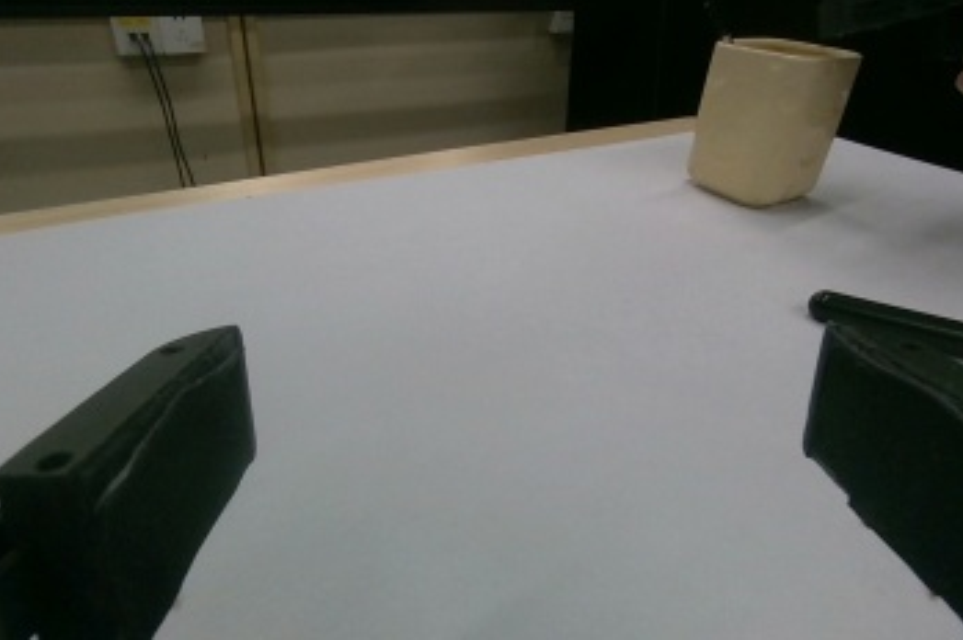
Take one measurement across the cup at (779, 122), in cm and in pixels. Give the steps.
Actual span ≈ 9.6 cm
Edges: (702, 100), (832, 137)
Apparent span = sqrt((832 - 702)^2 + (137 - 100)^2) = 135 px
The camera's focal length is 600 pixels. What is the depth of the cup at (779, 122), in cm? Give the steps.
Distance from the camera = focal length * actual span / apparent span = 600 * 9.6 / 135 = 42.7 cm
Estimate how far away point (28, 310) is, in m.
0.29
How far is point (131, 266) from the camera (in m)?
0.33
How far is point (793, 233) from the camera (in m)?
0.42
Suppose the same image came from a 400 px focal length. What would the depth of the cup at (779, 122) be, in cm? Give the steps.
Distance from the camera = focal length * actual span / apparent span = 400 * 9.6 / 135 = 28.4 cm
